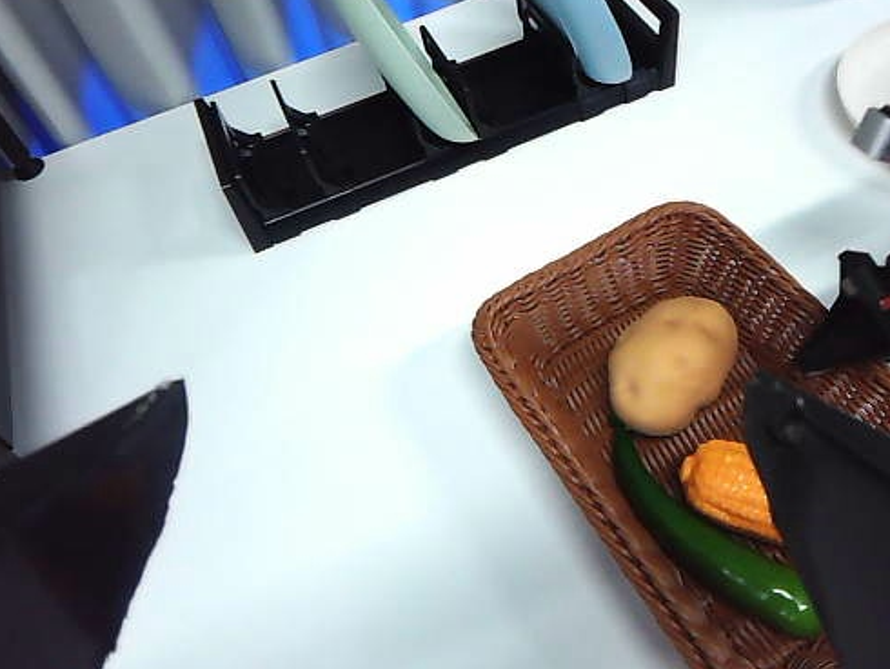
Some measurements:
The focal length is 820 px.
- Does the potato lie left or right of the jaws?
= right
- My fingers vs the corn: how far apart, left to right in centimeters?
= 14.5 to the right
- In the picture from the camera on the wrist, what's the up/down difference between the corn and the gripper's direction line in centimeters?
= 22.2 down
